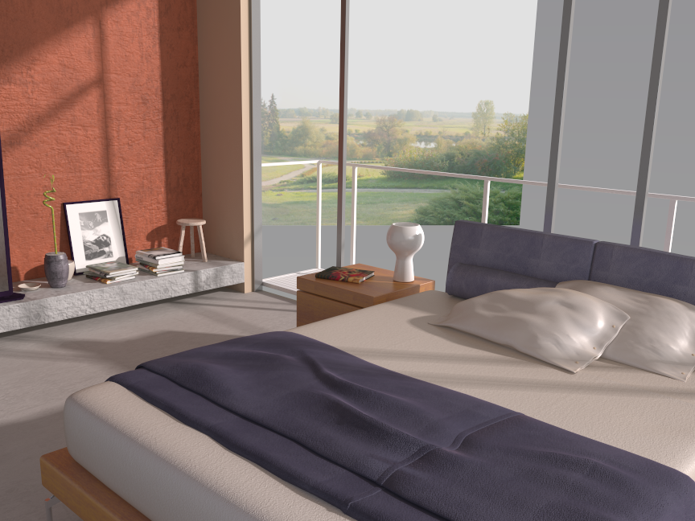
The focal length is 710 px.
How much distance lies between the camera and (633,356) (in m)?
2.93

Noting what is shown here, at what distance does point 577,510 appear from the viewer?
5.90ft

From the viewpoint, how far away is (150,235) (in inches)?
235

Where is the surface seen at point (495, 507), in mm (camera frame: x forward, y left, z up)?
(1818, -381, -635)

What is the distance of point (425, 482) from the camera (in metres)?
1.92

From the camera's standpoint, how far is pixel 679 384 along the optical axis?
9.00 ft

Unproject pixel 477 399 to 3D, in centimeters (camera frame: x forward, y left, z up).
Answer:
(253, -46, -50)

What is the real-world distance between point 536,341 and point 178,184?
3.94 meters

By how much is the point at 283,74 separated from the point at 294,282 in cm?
1705

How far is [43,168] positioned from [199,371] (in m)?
3.28

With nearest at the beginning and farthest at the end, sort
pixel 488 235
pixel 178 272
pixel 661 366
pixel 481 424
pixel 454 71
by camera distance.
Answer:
pixel 481 424 → pixel 661 366 → pixel 488 235 → pixel 178 272 → pixel 454 71

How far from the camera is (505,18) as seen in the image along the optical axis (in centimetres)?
2251

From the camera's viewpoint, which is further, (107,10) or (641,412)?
(107,10)

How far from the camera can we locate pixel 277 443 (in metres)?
2.17

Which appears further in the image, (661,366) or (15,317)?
(15,317)

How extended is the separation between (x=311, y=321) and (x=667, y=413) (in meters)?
2.26

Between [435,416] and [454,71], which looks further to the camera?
[454,71]

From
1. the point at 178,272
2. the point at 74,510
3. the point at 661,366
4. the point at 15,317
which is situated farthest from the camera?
the point at 178,272

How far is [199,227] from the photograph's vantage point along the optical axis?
5934mm

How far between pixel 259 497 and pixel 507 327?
5.16 feet

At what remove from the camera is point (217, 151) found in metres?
6.04

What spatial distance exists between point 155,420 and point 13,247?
3409 mm

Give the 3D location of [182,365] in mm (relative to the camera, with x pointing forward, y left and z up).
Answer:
(2716, 633, -402)
